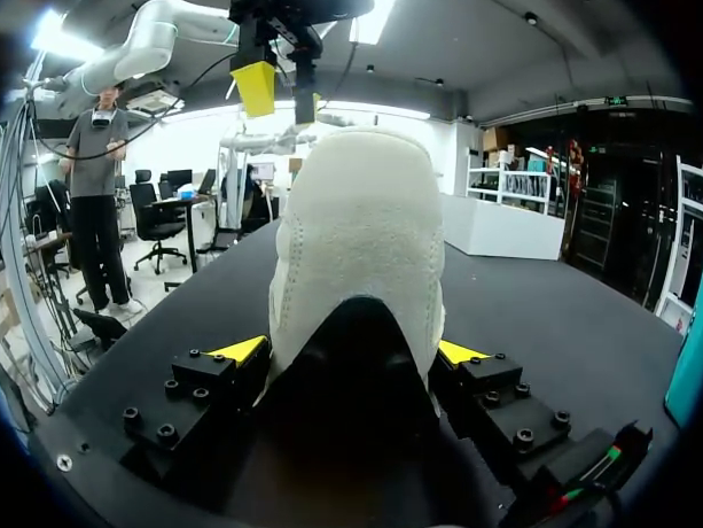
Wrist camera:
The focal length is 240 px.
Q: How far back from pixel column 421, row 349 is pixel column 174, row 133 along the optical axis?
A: 361 centimeters.
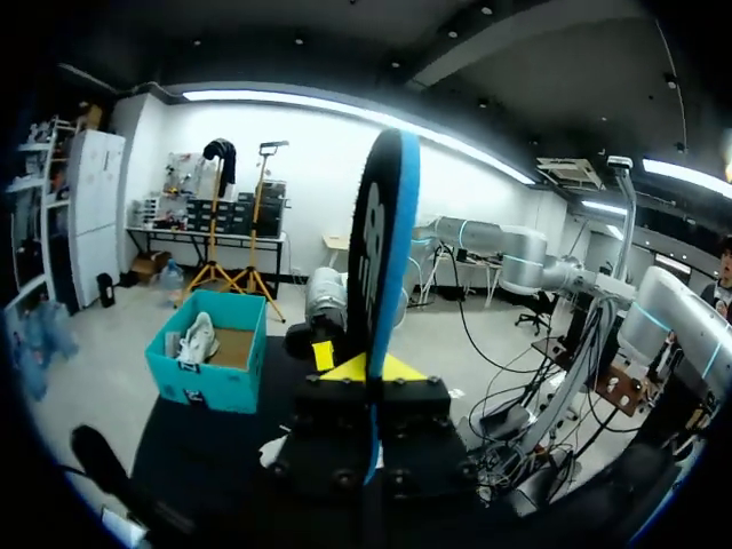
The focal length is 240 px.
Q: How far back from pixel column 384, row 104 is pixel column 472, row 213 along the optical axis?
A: 127 centimeters.
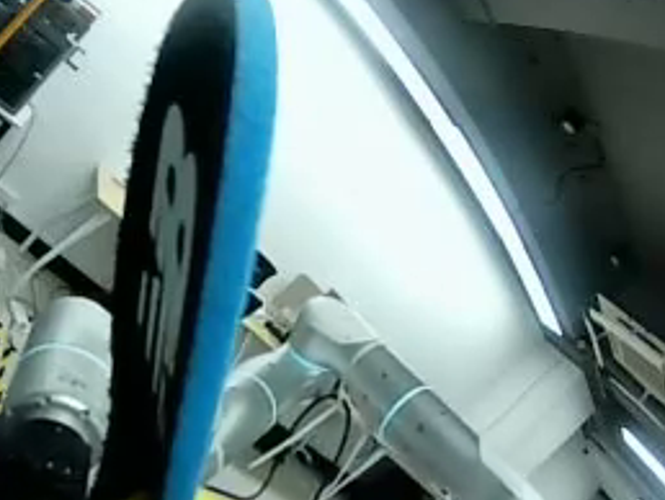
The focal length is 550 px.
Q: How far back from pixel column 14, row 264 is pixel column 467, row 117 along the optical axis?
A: 64 centimeters.
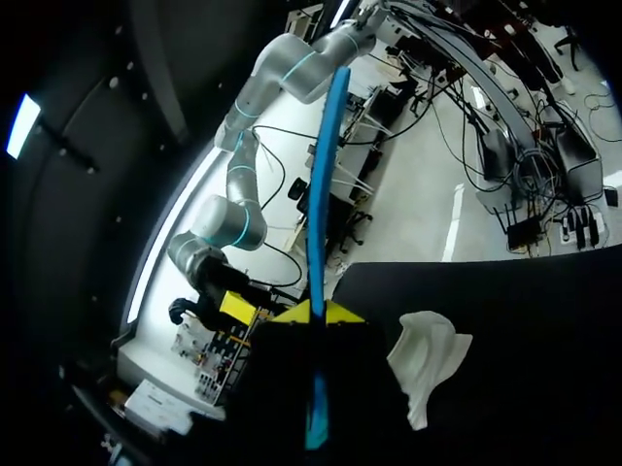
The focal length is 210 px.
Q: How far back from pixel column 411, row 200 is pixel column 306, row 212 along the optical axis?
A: 43 centimeters.
